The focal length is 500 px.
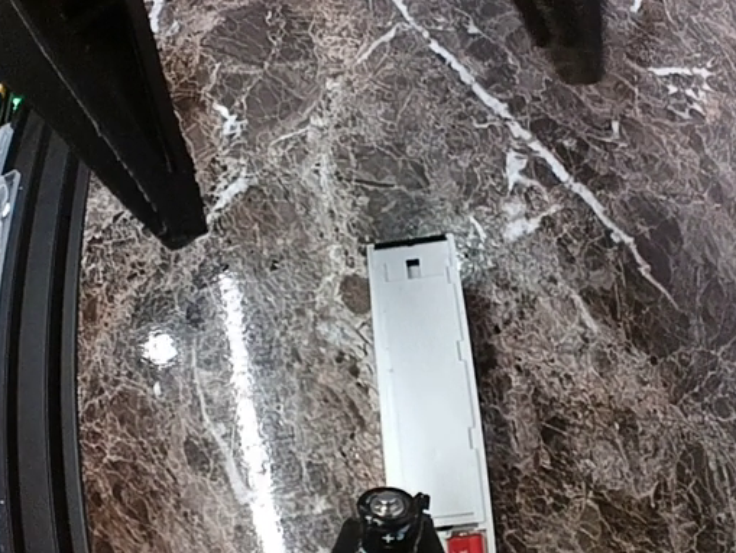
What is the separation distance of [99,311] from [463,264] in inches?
6.18

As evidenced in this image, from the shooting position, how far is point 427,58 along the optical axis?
9.13 inches

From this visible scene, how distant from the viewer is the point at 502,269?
0.178 meters

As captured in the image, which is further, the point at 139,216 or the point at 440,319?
the point at 440,319

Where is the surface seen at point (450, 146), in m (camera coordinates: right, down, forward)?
(0.035, -0.055, 0.205)

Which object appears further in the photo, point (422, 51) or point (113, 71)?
point (422, 51)

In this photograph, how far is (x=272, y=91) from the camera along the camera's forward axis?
9.35 inches

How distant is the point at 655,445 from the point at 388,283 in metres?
0.108

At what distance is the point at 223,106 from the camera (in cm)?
23.9

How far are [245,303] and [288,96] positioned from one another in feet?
0.361

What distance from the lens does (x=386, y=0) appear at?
259 millimetres

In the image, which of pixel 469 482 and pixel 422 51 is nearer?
pixel 469 482

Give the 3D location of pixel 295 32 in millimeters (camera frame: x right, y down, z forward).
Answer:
(-42, -138, 257)

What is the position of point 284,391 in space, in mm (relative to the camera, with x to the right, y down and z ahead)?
(-30, 41, 171)

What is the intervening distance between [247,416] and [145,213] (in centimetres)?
10.8

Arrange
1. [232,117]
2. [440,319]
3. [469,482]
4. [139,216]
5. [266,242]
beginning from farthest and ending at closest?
1. [232,117]
2. [266,242]
3. [440,319]
4. [469,482]
5. [139,216]

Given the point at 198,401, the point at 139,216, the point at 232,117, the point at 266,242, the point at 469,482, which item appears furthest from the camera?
the point at 232,117

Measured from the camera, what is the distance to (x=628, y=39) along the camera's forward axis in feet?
0.731

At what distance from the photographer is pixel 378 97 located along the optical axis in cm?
22.4

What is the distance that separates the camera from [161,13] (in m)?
0.297

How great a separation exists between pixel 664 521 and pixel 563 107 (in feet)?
0.580

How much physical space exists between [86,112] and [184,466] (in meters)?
0.138

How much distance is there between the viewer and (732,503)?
0.127 metres
